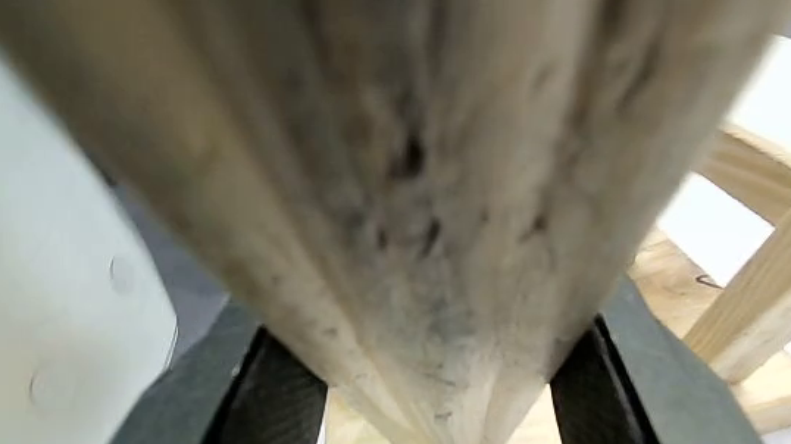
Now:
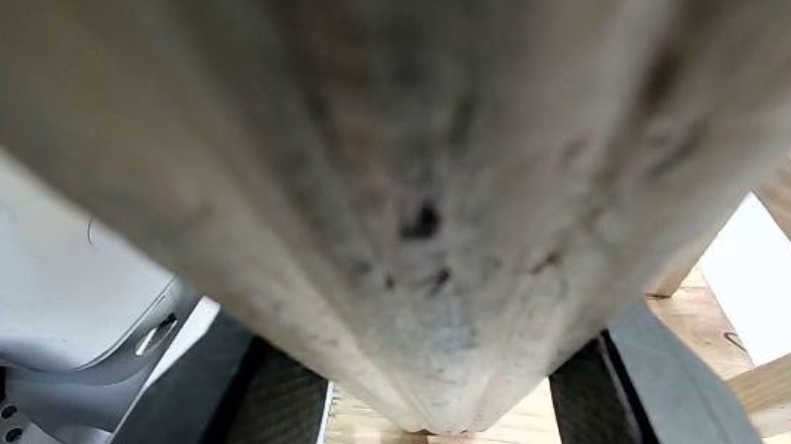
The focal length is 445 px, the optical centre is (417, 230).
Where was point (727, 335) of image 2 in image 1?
[699, 280]
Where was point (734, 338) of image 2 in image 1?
[706, 280]
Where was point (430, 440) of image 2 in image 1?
out of view
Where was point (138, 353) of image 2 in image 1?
out of view
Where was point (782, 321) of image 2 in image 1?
[750, 253]
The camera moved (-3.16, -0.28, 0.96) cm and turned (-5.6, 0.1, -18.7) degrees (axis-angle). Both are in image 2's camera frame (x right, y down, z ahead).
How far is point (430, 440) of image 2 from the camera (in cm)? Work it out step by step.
Same point in image 1: out of view, so can't triangulate
Depth by eye ~ 21.2 cm
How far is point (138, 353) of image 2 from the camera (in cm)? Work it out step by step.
Same point in image 1: out of view, so can't triangulate
Depth by eye ~ 24.7 cm
